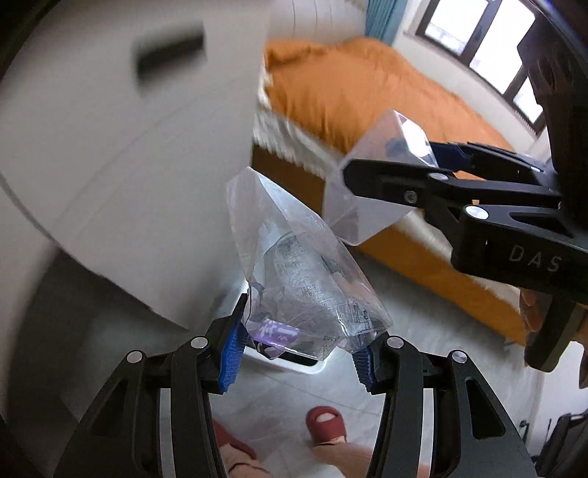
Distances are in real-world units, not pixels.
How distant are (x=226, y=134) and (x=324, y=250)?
0.942 feet

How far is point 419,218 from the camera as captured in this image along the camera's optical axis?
0.476m

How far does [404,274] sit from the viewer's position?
70.2 centimetres

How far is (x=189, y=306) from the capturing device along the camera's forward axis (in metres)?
0.523

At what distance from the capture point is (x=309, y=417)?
1.806 ft

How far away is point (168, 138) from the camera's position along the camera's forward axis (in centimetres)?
19.4

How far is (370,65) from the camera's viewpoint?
29.14 inches

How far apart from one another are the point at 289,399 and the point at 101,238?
657mm

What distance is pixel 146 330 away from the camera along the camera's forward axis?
0.575 metres

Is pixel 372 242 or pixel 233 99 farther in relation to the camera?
pixel 372 242

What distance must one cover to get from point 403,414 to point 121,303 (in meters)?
0.830

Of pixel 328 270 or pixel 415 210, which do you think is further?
pixel 415 210

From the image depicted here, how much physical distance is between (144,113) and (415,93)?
1046mm

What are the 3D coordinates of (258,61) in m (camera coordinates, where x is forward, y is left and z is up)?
(0.241, 0.049, 0.263)

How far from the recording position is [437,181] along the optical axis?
62 mm

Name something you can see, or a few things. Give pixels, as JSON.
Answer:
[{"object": "crumpled clear plastic bag", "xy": [301, 279]}]

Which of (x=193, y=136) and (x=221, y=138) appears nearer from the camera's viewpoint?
(x=193, y=136)

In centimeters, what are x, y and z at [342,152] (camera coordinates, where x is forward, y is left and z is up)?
(44.6, -10.6, 20.0)
